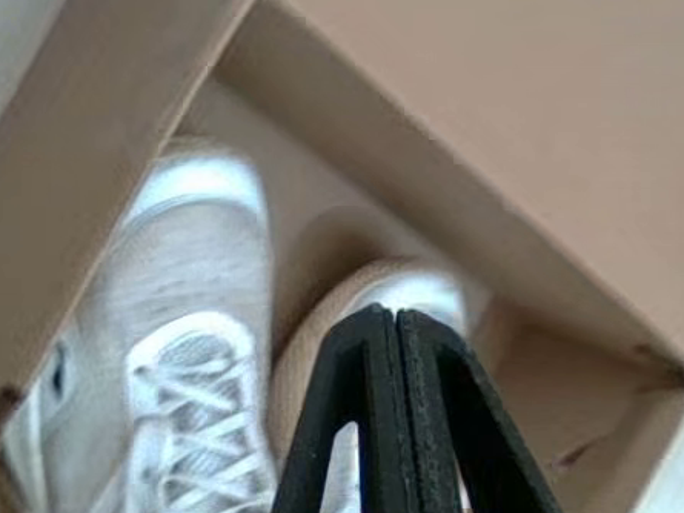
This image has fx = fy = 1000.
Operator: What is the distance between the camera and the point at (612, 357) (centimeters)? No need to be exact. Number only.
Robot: 50
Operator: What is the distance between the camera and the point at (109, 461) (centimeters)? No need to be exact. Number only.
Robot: 36
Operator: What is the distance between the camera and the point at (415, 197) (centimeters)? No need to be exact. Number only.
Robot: 43
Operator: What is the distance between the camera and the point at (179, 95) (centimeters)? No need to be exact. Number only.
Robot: 28
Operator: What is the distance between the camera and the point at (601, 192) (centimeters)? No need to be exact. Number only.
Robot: 43
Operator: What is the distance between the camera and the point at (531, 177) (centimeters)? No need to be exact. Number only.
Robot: 39
